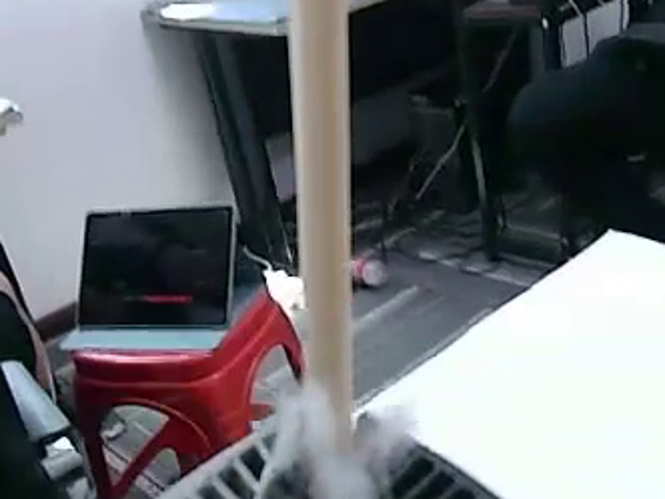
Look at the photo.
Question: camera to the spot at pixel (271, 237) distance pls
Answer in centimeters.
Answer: roughly 244.7cm

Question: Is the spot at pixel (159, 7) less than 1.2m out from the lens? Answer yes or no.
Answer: no

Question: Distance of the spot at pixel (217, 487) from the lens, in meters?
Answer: roughly 0.108m

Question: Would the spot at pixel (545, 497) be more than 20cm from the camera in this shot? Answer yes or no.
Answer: yes

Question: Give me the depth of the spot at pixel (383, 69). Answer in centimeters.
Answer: roughly 254.2cm

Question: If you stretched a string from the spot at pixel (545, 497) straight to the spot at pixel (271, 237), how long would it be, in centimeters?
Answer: roughly 199.3cm

